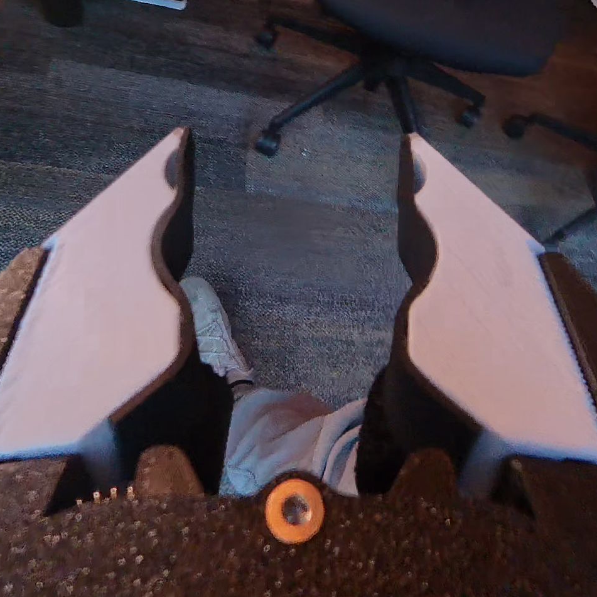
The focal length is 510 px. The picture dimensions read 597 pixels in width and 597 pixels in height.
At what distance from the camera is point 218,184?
113.0 cm

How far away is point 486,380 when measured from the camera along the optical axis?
0.242 ft

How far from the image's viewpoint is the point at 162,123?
115.4 cm

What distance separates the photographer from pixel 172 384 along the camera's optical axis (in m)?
0.073

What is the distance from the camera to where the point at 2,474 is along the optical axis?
0.065m

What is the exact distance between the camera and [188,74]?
122.3 centimetres

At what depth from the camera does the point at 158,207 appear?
10.1 centimetres

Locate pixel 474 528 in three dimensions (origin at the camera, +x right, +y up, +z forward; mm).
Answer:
(18, -22, 57)

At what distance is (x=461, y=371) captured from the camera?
0.245ft

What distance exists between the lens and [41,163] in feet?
3.423
